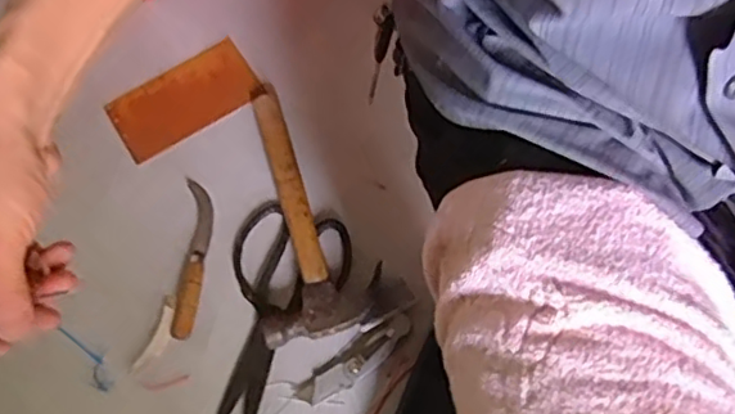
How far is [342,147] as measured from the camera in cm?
88.1

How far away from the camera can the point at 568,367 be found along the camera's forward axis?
326 millimetres

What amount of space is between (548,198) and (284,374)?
48.2 centimetres

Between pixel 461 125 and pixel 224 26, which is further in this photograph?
pixel 224 26

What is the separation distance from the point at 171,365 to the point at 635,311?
0.557 m

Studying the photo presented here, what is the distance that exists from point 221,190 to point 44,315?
0.431m

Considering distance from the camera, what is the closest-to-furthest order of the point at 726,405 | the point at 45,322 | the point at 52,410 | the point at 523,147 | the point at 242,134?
the point at 726,405, the point at 523,147, the point at 45,322, the point at 52,410, the point at 242,134

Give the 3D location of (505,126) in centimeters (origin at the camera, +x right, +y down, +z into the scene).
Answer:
(7.2, -4.2, 38.0)

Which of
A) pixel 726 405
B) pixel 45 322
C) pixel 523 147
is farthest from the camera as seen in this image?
pixel 45 322

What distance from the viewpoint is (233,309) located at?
30.80 inches

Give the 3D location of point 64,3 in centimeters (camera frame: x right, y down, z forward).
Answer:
(-16.4, -11.0, 38.8)

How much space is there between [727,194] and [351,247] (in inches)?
19.87

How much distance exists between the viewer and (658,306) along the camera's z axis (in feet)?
1.093

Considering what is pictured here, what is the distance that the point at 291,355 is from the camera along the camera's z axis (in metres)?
0.769

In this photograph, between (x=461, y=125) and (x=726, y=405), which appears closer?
(x=726, y=405)

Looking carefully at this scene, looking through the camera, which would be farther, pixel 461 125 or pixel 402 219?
pixel 402 219

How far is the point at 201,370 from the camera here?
763 mm

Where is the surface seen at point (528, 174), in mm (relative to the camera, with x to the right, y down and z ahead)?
(80, -16, 361)

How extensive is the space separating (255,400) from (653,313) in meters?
0.515

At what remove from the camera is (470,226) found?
0.363m

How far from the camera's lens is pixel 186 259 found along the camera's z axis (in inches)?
31.83

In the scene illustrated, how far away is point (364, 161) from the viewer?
87.5 cm

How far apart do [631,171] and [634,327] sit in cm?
8.3
